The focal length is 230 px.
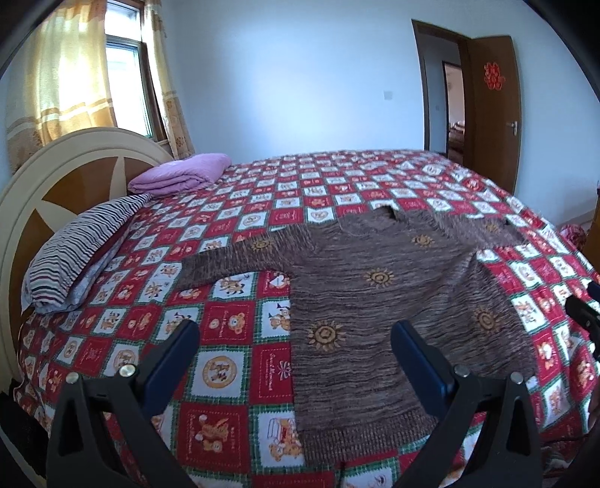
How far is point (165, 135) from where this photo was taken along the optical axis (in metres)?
1.366

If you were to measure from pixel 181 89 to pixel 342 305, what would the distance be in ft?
7.131

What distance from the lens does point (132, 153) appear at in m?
1.010

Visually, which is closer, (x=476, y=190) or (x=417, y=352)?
(x=417, y=352)

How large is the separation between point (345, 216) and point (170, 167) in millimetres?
971

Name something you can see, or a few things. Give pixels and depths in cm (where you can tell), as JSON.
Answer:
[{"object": "folded purple blanket", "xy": [179, 175], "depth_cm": 95.8}, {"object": "round headboard", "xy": [71, 176]}, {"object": "striped pillow", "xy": [78, 252]}, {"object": "brown knit sweater", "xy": [378, 300], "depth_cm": 33.1}, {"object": "open brown door", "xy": [491, 101]}]

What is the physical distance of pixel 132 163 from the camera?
1.026 meters

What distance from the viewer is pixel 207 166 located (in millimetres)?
1016

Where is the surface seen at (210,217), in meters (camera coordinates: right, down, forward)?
(-0.265, -0.120, 0.688)

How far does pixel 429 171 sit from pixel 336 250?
2.326 ft

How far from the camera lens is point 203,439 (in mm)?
185

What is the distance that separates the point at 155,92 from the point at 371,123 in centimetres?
188.8

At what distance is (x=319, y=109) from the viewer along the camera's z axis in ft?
5.716

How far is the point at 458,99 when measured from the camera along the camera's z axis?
2.428m

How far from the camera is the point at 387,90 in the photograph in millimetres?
1641

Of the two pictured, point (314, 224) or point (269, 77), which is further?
point (269, 77)

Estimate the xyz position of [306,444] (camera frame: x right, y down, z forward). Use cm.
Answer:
(1.3, 19.8, 18.0)

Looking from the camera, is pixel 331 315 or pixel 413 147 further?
pixel 413 147
